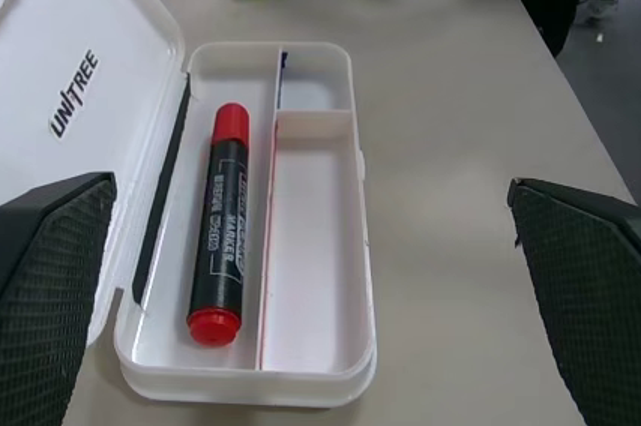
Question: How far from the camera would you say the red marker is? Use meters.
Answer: around 0.191 m

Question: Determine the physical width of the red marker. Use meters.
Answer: around 0.016 m

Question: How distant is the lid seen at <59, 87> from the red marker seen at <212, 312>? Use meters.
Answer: around 0.093 m

